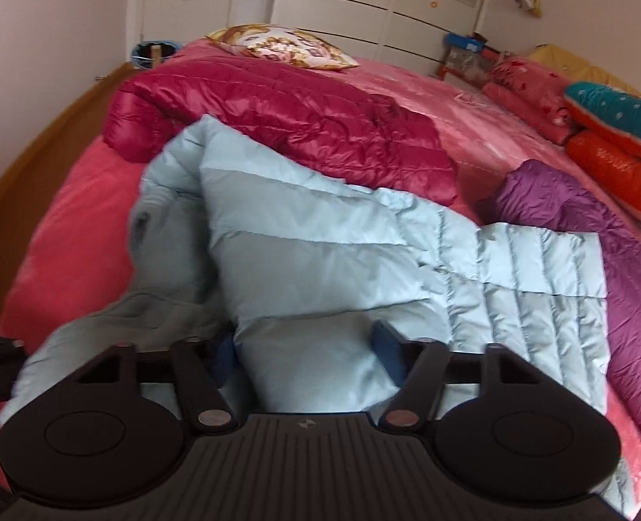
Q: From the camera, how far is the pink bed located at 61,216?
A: ~26.3 centimeters
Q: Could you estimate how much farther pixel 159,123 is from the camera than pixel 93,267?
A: ~10.2 centimeters
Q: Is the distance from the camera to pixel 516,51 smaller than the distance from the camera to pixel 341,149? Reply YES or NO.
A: NO
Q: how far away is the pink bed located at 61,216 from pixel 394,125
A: ~44.7 centimeters
